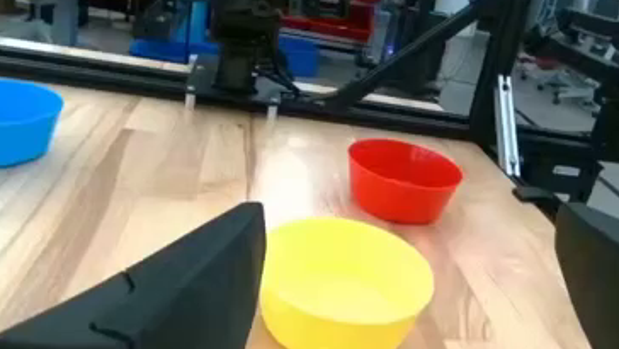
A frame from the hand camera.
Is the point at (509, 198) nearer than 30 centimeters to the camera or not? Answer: no
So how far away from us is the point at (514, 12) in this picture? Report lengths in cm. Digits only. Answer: 75.0
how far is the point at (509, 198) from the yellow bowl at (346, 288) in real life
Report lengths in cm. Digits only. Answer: 32.0
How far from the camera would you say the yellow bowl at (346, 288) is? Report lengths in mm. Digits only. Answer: 421
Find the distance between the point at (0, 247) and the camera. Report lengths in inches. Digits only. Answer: 15.8
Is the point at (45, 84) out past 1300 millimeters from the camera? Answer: no
